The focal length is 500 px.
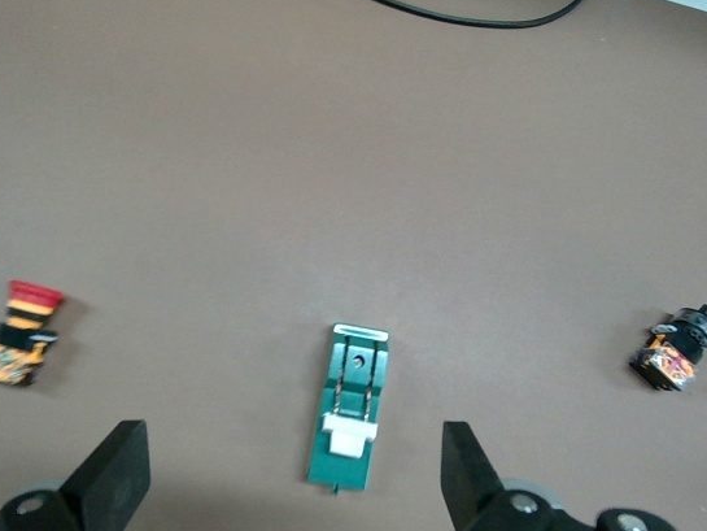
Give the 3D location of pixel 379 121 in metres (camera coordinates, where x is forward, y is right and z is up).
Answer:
(0.463, 0.023, 0.132)

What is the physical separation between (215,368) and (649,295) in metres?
0.378

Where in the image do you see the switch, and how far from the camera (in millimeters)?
[354, 397], 371 millimeters

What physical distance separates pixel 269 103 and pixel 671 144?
0.385m

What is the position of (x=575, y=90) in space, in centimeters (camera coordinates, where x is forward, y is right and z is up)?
(49.3, 21.5, 17.0)

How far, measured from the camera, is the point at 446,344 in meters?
0.420

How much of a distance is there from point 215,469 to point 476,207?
308 mm

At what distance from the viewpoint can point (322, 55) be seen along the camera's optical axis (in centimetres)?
47.4

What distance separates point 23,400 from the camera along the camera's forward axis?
0.375 meters

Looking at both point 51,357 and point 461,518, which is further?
point 51,357

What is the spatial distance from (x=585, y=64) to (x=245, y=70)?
33.2cm

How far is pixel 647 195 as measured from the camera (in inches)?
18.63

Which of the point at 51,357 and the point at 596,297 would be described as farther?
the point at 596,297

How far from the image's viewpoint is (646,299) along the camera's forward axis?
1.470 ft

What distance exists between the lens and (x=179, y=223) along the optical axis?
421mm

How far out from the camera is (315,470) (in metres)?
0.360

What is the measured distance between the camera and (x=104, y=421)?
0.378 m

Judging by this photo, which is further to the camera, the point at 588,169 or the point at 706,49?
the point at 706,49
